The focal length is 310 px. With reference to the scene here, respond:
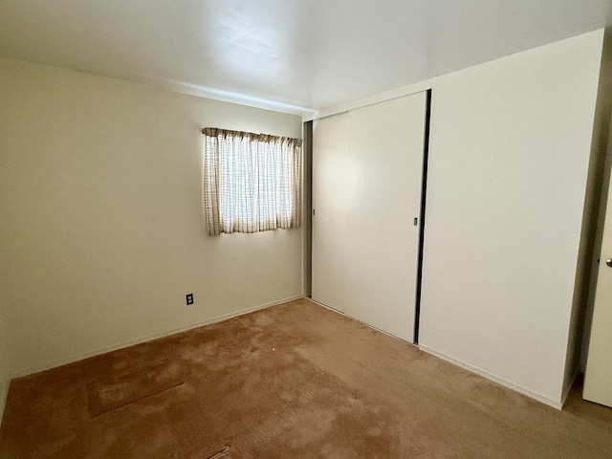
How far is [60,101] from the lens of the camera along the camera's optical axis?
2330mm

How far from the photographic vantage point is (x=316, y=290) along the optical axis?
3.91 meters

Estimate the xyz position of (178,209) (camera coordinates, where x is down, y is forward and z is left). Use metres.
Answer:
(-0.19, 2.95, 1.23)

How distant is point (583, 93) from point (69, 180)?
357cm

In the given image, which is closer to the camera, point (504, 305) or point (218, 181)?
point (504, 305)

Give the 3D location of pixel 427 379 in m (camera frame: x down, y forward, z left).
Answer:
(1.14, 2.33, -0.93)

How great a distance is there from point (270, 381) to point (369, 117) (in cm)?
252

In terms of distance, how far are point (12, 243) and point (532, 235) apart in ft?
12.0

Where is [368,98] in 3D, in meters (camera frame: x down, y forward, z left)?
(-1.29, 3.00, -0.61)

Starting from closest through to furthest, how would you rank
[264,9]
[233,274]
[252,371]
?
[264,9] → [252,371] → [233,274]

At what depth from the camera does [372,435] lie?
1.78 m

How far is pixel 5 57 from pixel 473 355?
4045 mm

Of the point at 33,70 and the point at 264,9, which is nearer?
the point at 264,9

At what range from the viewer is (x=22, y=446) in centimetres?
170

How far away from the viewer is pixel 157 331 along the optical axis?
2.94m

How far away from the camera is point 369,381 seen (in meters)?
2.30

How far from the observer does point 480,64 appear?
86.8 inches

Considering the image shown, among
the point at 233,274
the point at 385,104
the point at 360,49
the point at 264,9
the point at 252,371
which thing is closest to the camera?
the point at 264,9

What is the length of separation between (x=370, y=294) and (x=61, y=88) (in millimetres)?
3187

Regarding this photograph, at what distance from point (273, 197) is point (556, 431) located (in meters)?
2.97

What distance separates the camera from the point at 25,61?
2.19m

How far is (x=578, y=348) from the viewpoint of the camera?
2309 mm

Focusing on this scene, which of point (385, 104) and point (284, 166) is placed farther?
point (284, 166)
